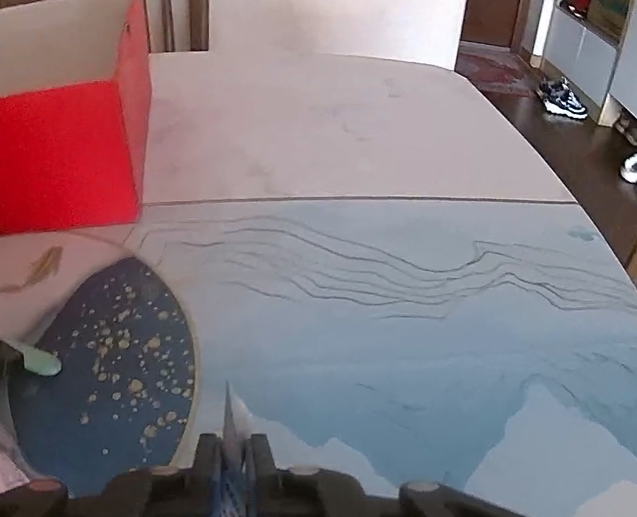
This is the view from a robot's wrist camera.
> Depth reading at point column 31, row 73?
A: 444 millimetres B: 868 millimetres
A
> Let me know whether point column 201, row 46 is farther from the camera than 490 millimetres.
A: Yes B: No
A
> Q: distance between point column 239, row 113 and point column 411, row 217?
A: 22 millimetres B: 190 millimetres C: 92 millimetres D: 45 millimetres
B
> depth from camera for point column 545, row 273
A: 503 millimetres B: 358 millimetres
B
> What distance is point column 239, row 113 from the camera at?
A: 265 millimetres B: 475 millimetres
B
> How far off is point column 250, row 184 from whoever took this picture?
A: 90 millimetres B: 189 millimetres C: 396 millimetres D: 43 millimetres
C
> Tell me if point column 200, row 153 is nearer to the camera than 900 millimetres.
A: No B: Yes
B
